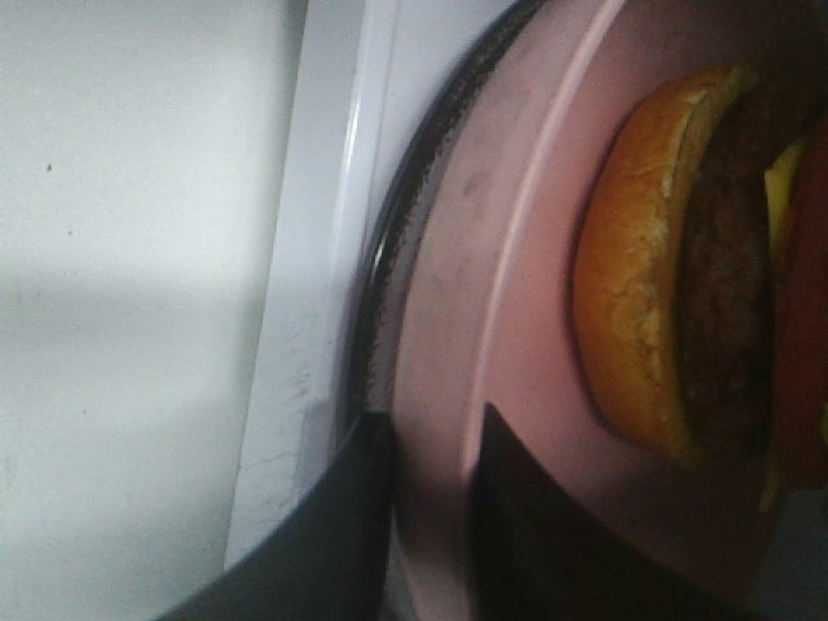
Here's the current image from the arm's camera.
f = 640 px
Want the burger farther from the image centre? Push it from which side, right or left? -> left
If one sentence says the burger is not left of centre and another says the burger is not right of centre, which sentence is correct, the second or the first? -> the first
